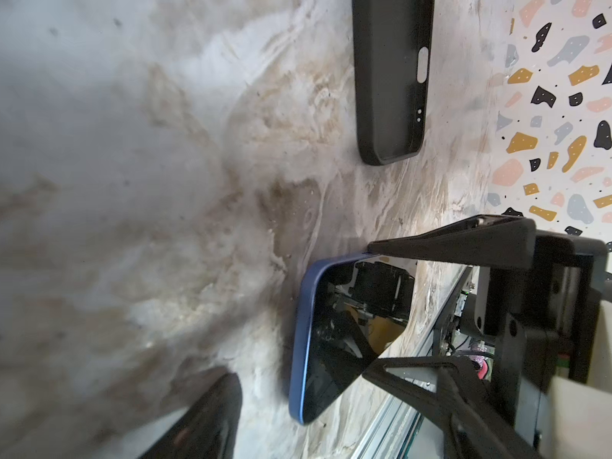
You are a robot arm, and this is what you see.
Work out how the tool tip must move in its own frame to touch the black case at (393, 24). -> Right: 3.3 centimeters, then up: 12.4 centimeters, then forward: 11.8 centimeters
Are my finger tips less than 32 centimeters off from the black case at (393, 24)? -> Yes
